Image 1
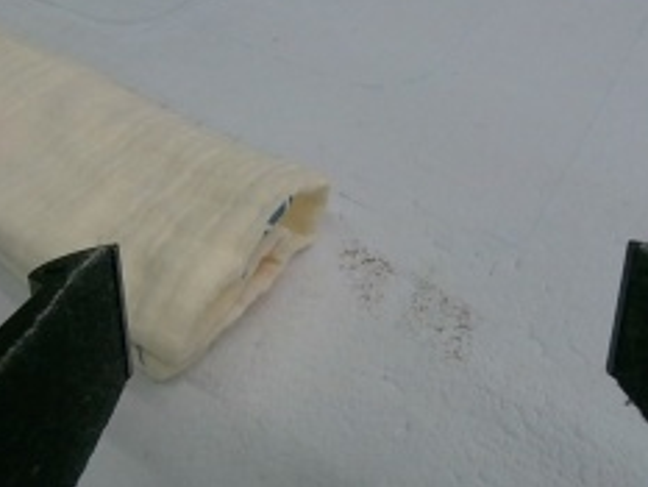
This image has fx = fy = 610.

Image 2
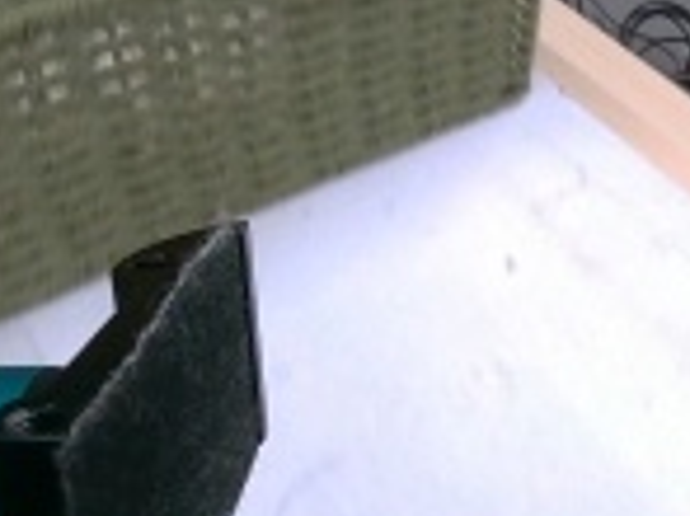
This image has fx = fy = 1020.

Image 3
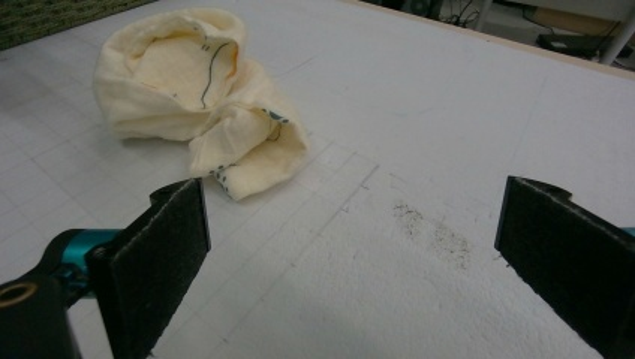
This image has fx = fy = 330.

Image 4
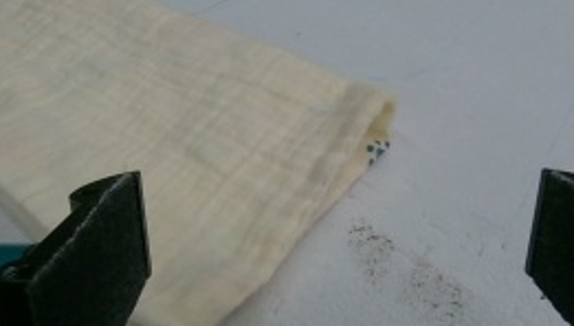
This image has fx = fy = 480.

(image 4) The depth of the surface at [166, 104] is 23.3 cm.
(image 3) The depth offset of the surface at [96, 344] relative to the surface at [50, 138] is -9.7 cm.
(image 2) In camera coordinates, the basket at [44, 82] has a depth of 34.9 cm.
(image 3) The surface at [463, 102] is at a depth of 28.4 cm.
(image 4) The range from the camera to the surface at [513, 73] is 25.8 cm.
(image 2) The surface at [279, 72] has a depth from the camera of 39.9 cm.
